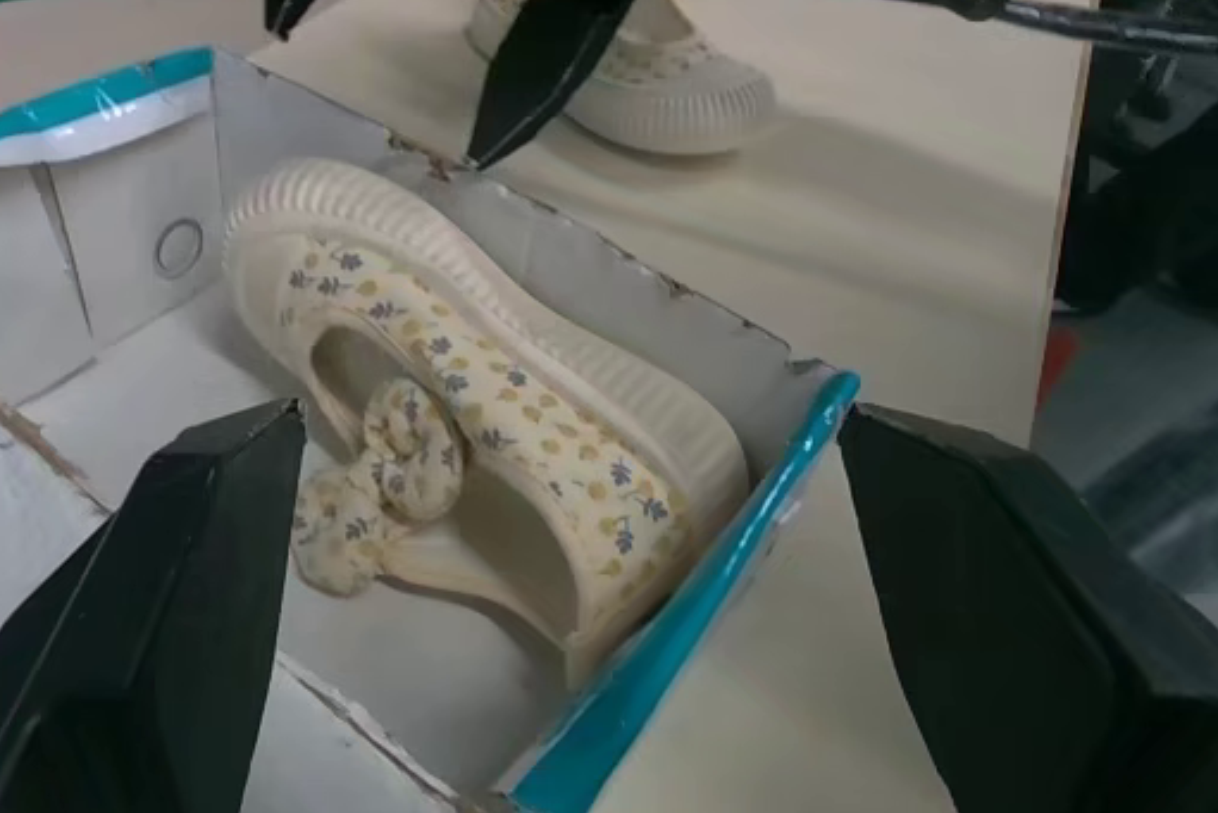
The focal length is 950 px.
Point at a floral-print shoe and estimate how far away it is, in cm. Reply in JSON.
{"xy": [537, 473], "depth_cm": 21.8}
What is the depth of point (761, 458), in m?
0.23
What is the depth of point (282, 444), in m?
0.10
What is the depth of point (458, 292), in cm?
24.6
